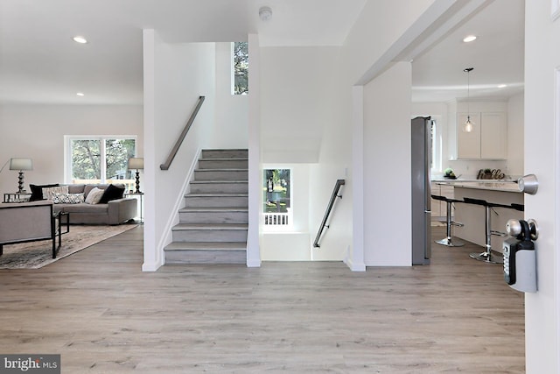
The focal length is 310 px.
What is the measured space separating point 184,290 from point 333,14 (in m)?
3.03

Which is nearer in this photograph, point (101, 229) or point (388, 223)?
point (388, 223)

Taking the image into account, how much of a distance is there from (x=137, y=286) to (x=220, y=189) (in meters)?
1.97

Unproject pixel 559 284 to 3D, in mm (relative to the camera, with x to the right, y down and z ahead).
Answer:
(748, 260, 825)

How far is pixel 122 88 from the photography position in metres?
6.02

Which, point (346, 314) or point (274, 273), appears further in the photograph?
point (274, 273)

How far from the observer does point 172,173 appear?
3951mm

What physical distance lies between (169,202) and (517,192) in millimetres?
4393

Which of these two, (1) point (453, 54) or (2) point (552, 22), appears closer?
(2) point (552, 22)

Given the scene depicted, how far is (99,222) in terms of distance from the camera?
623 cm

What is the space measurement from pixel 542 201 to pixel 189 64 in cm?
460

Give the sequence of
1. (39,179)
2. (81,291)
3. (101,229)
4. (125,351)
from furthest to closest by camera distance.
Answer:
(39,179) > (101,229) > (81,291) > (125,351)

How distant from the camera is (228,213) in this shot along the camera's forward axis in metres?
4.06

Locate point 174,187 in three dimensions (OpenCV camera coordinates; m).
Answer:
(-1.38, 0.01, 4.03)

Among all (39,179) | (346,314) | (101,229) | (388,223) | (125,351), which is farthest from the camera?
(39,179)

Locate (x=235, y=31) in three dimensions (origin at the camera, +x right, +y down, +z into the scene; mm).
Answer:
(-498, -1757, 3479)

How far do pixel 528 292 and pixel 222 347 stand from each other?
5.34ft

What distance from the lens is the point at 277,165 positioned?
20.2ft

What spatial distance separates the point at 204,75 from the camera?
5312mm

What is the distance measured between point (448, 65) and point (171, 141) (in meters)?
4.18

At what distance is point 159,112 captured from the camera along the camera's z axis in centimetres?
353

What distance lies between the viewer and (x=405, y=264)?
3.55 meters

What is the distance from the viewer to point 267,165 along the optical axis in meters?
6.44
